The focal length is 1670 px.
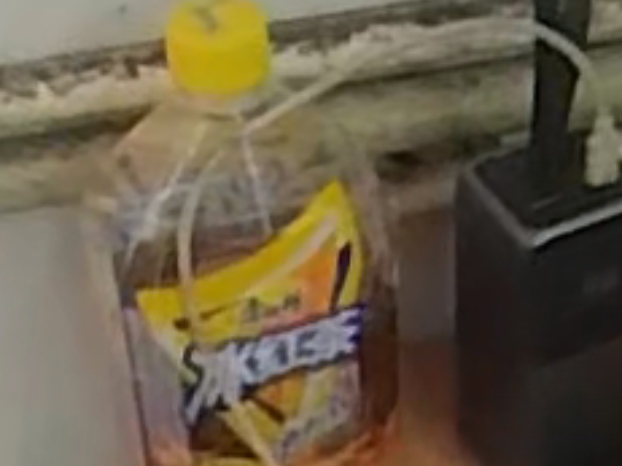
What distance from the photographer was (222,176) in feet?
1.91

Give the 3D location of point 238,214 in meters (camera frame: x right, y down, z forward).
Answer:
(-0.026, -0.007, 0.602)

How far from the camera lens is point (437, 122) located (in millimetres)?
594

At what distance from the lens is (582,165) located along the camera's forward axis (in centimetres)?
53.5

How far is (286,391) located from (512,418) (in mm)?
147

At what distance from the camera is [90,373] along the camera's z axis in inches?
25.90

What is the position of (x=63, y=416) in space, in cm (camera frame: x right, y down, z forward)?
(-10.1, 7.5, 67.7)

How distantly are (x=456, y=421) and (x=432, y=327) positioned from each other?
4.3cm

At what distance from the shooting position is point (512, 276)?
21.47 inches

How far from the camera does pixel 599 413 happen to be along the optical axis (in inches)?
25.66

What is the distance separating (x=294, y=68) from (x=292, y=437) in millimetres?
126

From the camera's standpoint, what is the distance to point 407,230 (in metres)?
0.64

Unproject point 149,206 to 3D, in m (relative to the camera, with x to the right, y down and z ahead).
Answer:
(-0.055, -0.009, 0.567)

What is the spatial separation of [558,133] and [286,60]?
9.5 cm

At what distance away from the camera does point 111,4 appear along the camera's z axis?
1.862 feet

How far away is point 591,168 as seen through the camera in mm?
535

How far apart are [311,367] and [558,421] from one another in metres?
0.15

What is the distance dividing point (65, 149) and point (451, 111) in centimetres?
13.6
